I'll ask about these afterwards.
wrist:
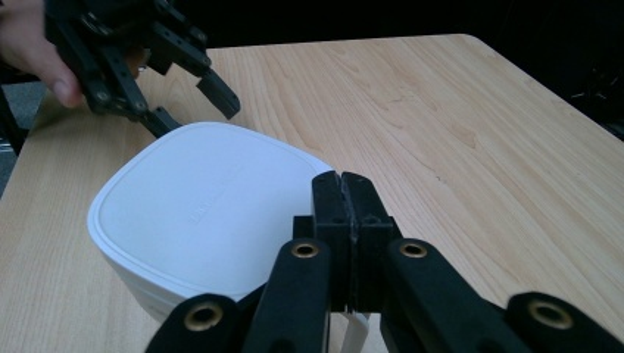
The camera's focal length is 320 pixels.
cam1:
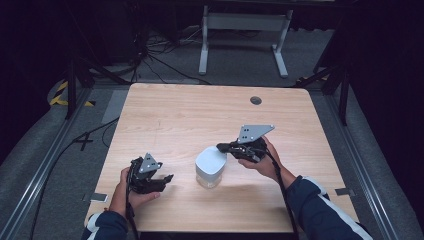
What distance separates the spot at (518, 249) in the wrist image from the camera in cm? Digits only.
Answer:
25.3
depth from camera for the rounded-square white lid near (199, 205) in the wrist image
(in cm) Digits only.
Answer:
10.6
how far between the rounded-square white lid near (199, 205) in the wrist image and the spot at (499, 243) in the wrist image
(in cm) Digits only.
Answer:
24.4
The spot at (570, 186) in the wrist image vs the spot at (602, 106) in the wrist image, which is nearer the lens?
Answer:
spot at (570, 186) in the wrist image
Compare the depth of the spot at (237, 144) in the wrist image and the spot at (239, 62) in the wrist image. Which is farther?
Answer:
spot at (239, 62) in the wrist image
